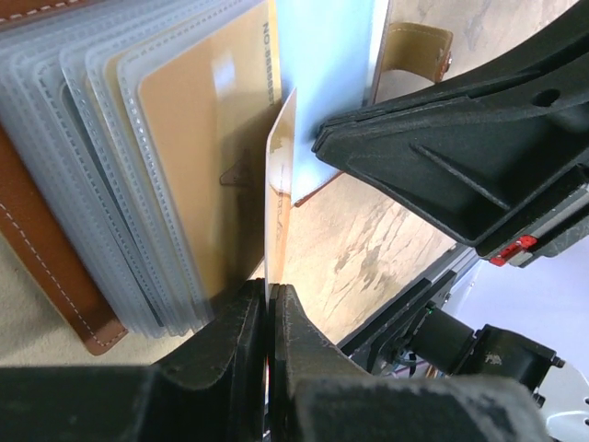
the point at 559,114 distance from viewpoint (mm): 137
depth at the point at 125,96 (mm): 75
the point at 379,121 distance from viewpoint (mm): 153
depth reading for the point at 467,319 (mm): 769
farther from camera (the point at 151,325 vs the point at 505,159): point at 505,159
